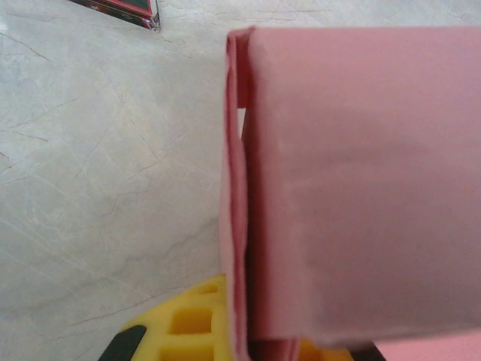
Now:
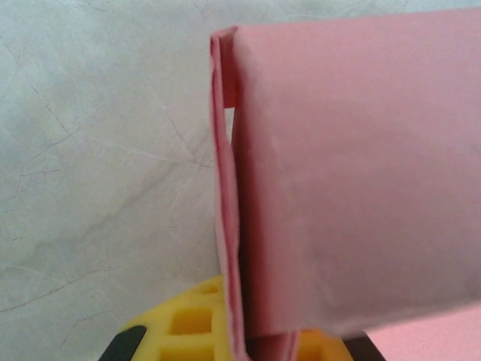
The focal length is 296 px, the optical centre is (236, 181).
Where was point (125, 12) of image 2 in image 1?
[208, 57]
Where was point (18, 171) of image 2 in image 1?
[115, 190]
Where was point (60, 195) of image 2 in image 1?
[148, 214]
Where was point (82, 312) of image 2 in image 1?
hidden
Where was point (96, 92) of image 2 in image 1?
[182, 124]
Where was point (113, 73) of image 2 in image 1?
[197, 107]
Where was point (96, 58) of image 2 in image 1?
[183, 95]
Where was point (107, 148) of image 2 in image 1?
[190, 173]
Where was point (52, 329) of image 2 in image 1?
hidden
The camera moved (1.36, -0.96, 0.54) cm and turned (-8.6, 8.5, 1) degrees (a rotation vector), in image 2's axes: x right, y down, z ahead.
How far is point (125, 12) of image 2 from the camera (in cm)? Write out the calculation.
In image 1: (208, 57)
Lens distortion: small
Corrected for the turn = (208, 57) rotated by (8.6, -8.5, -1) degrees = (156, -3)
Disparity in x = 156 - 125 = 31 px
Pixels from centre = 156 - 236 = -80 px
Depth = (focal length * move right - pixels from centre * move ahead) / disparity = (296 * 1.36 - (-80) * 0.54) / 31 = (402.56 - (-43.2)) / 31 = 445.76 / 31 = 14.4 cm
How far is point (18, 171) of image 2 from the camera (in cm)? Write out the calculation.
In image 1: (115, 190)
Lens distortion: small
Corrected for the turn = (115, 190) rotated by (8.6, -8.5, -1) degrees = (59, 147)
Disparity in x = 59 - 18 = 41 px
Pixels from centre = 59 - 236 = -177 px
Depth = (focal length * move right - pixels from centre * move ahead) / disparity = (296 * 1.36 - (-177) * 0.54) / 41 = (402.56 - (-95.58)) / 41 = 498.14 / 41 = 12.1 cm
